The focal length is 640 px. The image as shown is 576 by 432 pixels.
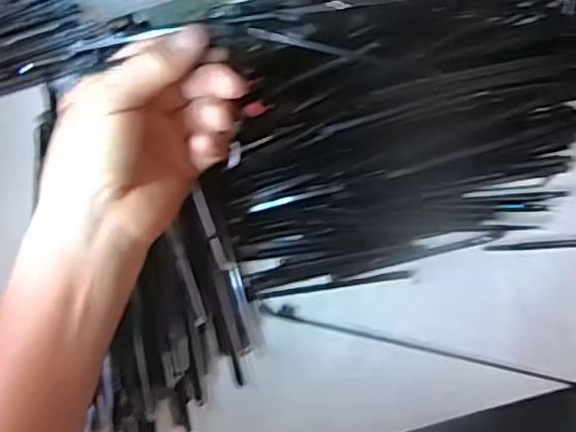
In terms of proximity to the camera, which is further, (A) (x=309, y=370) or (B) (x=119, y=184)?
(A) (x=309, y=370)

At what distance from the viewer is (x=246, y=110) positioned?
376mm

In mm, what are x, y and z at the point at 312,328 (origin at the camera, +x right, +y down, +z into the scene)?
(14, 62, 355)

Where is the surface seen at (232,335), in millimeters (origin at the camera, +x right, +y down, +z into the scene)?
(-31, 66, 356)

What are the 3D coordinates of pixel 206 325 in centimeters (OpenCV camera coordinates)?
(-4.4, 6.0, 35.5)

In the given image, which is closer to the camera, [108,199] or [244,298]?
[108,199]

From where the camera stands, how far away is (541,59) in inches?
14.16

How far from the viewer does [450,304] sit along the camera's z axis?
347 mm

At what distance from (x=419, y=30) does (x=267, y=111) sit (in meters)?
0.103

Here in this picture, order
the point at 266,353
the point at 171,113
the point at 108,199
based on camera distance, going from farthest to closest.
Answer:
1. the point at 266,353
2. the point at 171,113
3. the point at 108,199

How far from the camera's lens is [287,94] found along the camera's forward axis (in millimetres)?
377

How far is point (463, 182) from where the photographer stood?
1.164 ft

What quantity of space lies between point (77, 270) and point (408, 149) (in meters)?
0.185

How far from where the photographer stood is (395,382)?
0.347 meters

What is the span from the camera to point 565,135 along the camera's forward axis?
351 mm

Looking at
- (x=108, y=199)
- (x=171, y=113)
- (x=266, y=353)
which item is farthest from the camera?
(x=266, y=353)

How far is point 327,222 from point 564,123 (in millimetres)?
146

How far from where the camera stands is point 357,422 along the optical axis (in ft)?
1.139

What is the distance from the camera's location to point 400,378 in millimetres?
347

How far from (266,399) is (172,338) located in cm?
6.1

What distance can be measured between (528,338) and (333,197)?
13.1 cm
